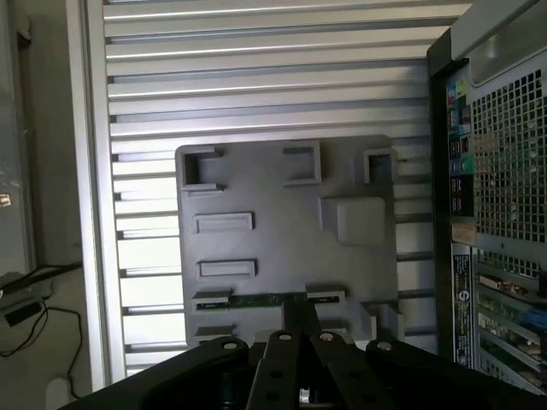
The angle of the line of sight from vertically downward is 1 deg.
